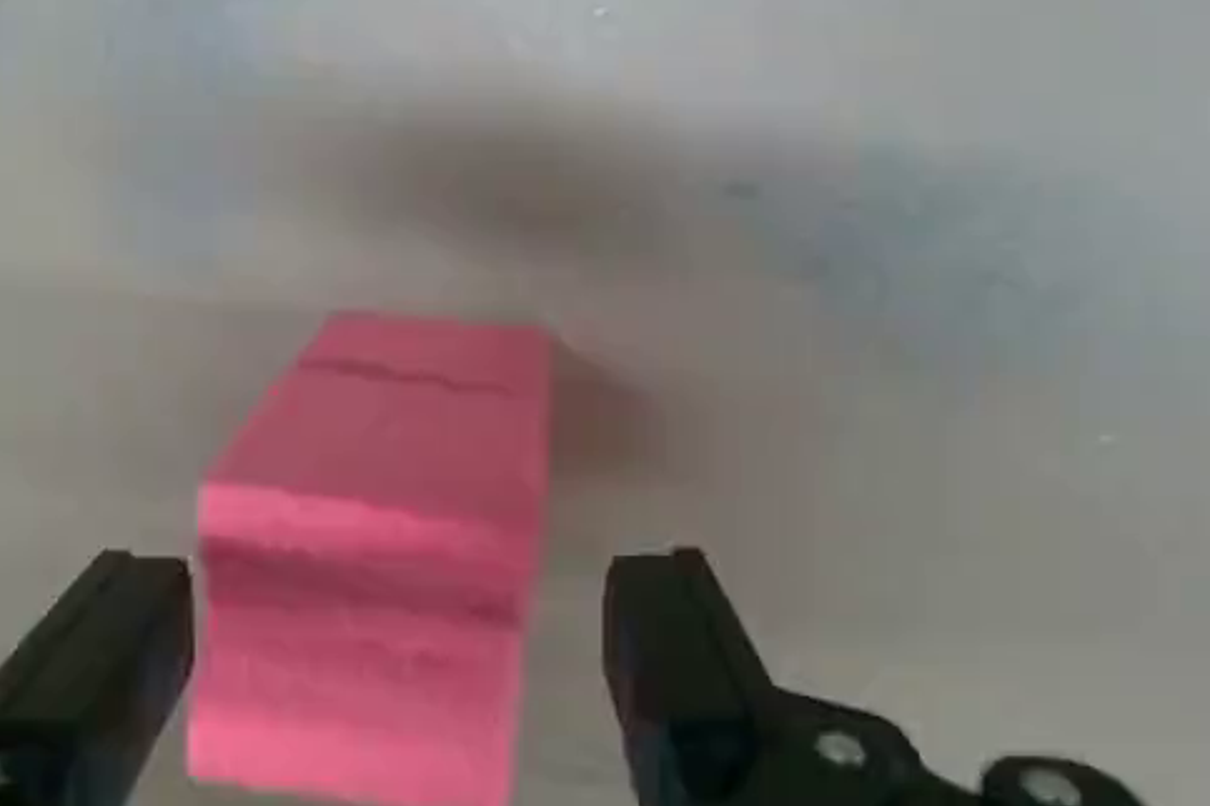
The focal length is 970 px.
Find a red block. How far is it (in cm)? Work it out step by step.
Location: (372, 506)
Edge pixels: (199, 540), (533, 578)
Size in the image = √((533 − 199)² + (578 − 540)²) = 336 px
True size ≈ 5.5 cm
Distance from the camera = focal length × true size ÷ size in the image = 970 × 5.5 ÷ 336 = 15.9 cm
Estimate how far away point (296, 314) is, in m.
0.282
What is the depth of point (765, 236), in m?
0.268
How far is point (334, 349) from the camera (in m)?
0.248
